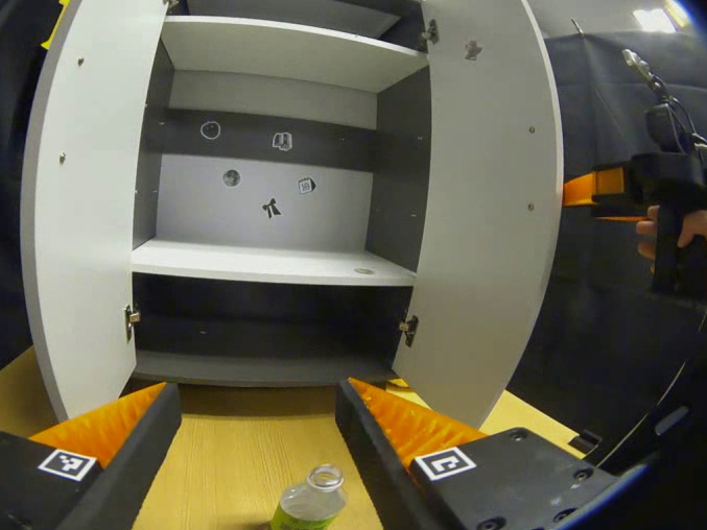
depth diff the point at 359,352 - the wooden table at pixel 229,475: 27.1 cm
the point at 386,51 observed depth: 50.1 cm
farther object (the point at 468,281 | the point at 370,369): the point at 370,369
